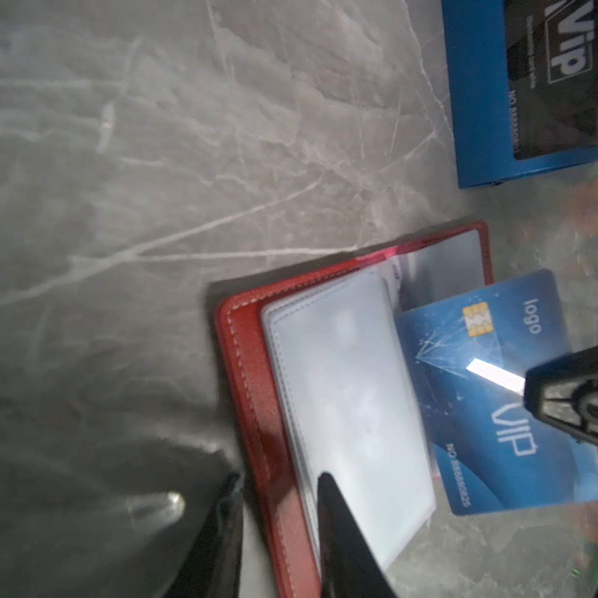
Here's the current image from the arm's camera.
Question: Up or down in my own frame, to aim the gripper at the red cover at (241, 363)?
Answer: It's up.

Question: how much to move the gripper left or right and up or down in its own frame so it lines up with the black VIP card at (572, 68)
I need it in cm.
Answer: Move 12.8cm right and 10.8cm up.

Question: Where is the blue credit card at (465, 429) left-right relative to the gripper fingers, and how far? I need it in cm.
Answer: Probably 6.8cm right.

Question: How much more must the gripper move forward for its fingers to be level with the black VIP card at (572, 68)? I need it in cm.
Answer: The black VIP card at (572, 68) is 11.4cm ahead.

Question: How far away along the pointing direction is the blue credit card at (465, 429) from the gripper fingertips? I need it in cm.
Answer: It's 3.0cm.

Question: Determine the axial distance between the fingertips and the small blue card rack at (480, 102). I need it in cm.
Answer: I'd say 11.9cm.

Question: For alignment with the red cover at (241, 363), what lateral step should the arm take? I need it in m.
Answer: It comes to 0.013m left.

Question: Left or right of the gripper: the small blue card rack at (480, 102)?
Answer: Looks like right.

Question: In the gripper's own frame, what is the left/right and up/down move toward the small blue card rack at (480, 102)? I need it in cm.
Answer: Go 9.2cm right and 9.5cm up.

